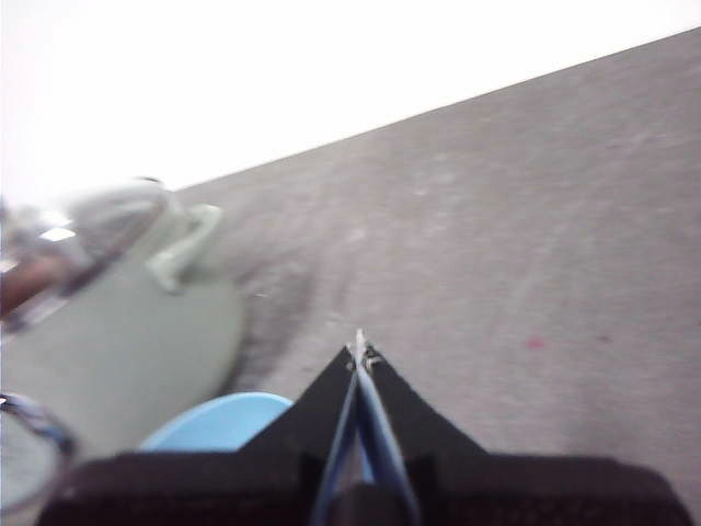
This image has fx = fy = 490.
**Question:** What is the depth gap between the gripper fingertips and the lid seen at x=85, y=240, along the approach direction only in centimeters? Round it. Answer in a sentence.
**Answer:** The along-axis distance from the fingertips to the lid seen at x=85, y=240 works out to 29 cm.

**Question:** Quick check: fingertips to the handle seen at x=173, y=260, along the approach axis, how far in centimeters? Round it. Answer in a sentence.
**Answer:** The approach depth from the fingertips to the handle seen at x=173, y=260 is about 17 cm.

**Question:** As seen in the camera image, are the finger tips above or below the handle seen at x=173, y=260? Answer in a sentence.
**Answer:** The finger tips appear below the handle seen at x=173, y=260 in the camera image.

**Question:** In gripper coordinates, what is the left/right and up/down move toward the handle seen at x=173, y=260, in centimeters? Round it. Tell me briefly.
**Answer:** You'd move 11 cm to the left and 4 cm down.

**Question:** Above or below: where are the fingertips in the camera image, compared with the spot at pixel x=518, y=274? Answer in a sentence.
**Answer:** In the camera image, the fingertips are below the spot at pixel x=518, y=274.

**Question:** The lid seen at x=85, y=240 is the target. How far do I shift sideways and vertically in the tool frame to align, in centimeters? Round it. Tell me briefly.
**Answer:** It's 23 cm to the left and 6 cm down.

